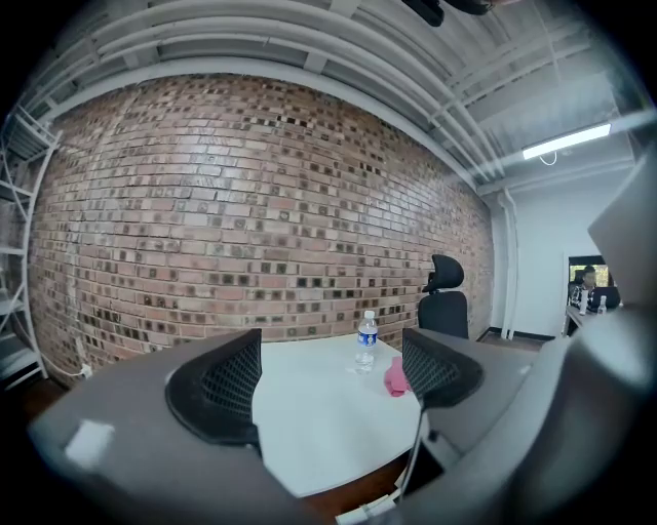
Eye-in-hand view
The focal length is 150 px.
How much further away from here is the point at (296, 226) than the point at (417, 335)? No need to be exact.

Roughly 25in.

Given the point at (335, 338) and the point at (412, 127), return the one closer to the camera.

The point at (335, 338).

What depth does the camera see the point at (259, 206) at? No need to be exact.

Roughly 25in.

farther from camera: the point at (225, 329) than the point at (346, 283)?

No.

